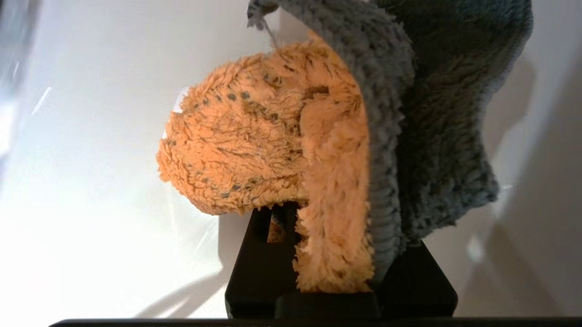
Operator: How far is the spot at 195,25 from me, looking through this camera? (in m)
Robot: Estimated at 0.129 m.
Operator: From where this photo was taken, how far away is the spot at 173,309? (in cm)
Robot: Estimated at 15.8 cm.
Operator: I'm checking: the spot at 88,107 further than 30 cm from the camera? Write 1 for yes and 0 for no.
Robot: 0
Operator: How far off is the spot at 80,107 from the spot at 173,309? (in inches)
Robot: Straight line: 4.4 in.
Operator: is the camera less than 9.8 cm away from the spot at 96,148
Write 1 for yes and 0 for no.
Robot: 0
